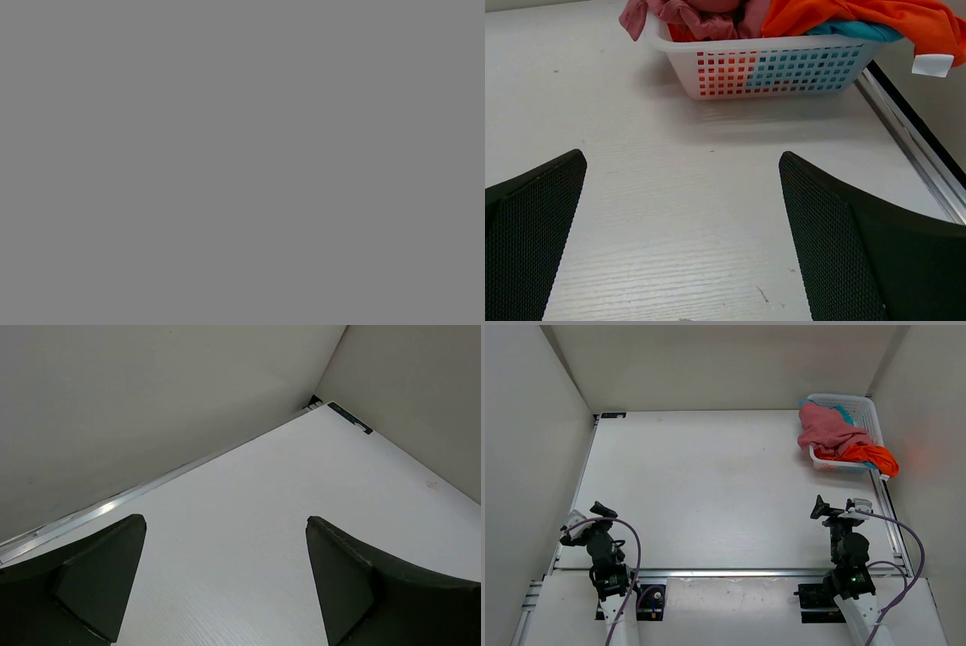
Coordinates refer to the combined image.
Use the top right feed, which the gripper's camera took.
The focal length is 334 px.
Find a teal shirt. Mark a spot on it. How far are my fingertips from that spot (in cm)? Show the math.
Where the fingertips would meet: pixel (680, 159), depth ≈ 14.9 cm
Teal shirt: pixel (851, 30), depth ≈ 30.1 cm
Forward = object depth - fingertip depth = 30.1 - 14.9 = 15.2 cm
Right of the fingertips ≈ 15.0 cm
Down from the fingertips ≈ -10.1 cm
Total distance = sqrt(forward^2 + right^2 + down^2) = sqrt(15.2^2 + 15.0^2 + (-10.1)^2) = 23.6 cm
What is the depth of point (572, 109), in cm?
40.5
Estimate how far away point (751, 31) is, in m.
0.353
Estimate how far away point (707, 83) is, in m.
0.367
